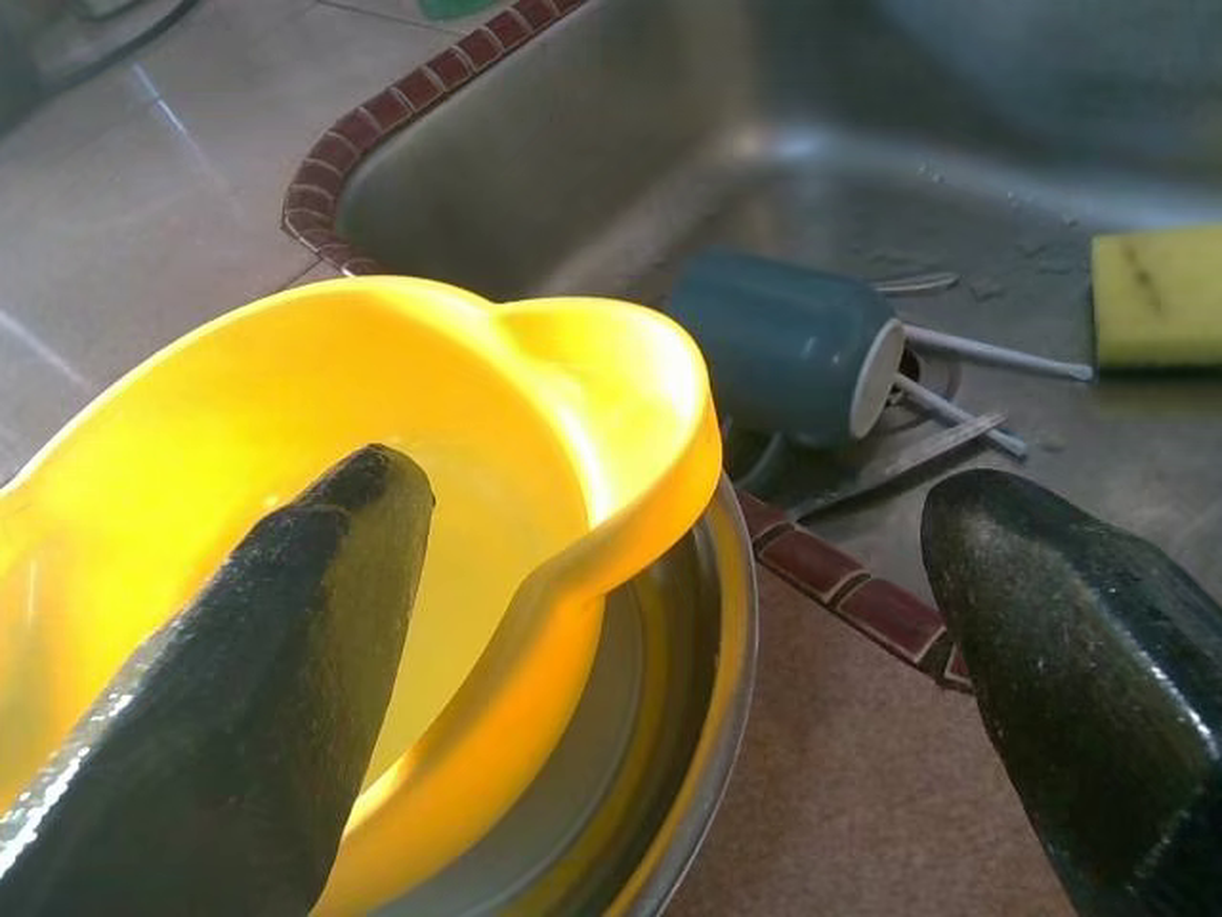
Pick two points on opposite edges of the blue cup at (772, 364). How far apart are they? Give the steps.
Physical size ≈ 7.5 cm
Opposite edges: (754, 430), (799, 268)
Size in the image = √((799 - 754)² + (430 - 268)²) = 168 px
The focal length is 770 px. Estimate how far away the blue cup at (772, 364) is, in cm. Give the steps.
Distance = focal length × physical size / size in the image = 770 × 7.5 / 168 = 34.4 cm
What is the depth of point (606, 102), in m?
0.434
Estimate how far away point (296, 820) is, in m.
0.063
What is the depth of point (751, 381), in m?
0.336
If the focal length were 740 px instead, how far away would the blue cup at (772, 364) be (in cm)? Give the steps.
Distance = focal length × physical size / size in the image = 740 × 7.5 / 168 = 33.0 cm
